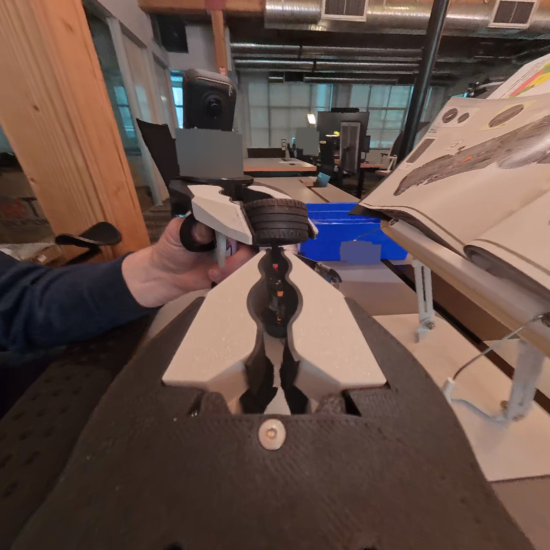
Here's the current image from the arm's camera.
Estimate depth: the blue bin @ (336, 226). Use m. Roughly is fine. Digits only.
0.54
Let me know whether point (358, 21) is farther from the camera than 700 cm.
no
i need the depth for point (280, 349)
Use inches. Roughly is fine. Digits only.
14
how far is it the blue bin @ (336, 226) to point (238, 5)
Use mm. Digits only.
5358
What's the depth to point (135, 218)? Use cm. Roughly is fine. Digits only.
74
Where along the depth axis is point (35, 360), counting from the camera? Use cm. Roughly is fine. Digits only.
33
